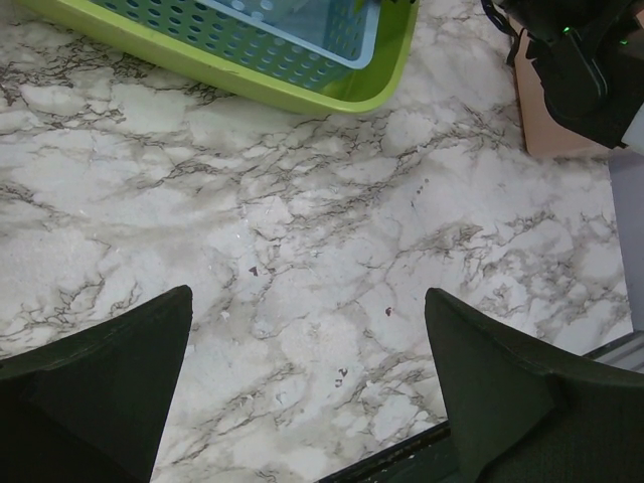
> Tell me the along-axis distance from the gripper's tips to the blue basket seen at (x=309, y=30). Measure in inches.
13.0in
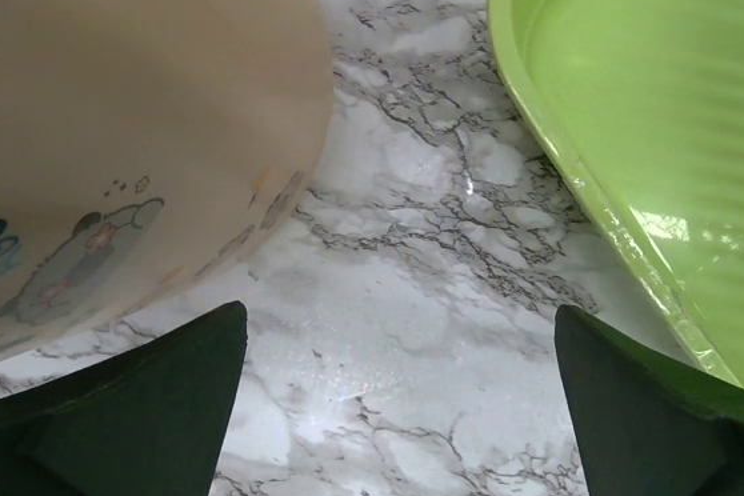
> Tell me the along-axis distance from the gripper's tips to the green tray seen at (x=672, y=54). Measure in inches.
6.4in
